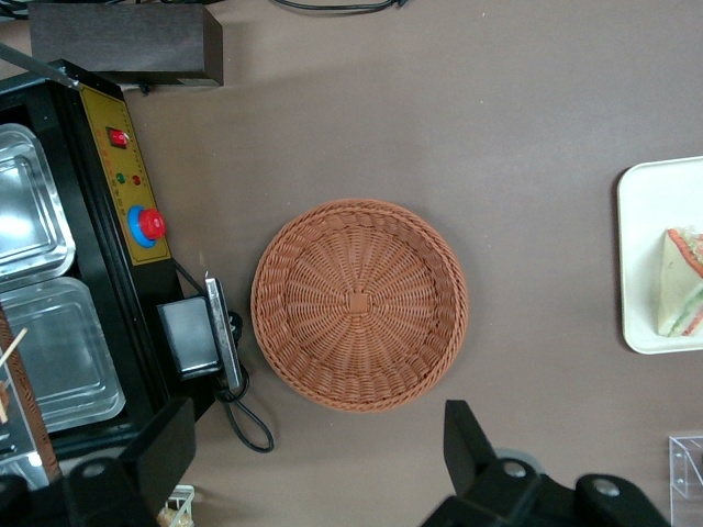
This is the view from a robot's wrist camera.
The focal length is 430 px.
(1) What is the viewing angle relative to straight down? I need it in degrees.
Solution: ~9°
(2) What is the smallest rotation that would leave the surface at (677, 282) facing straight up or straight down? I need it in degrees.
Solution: ~48°
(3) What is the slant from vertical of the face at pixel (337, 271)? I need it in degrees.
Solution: ~88°
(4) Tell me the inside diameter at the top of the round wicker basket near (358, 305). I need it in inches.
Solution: ~10.7 inches
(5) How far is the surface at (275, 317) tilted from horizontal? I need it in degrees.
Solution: ~57°
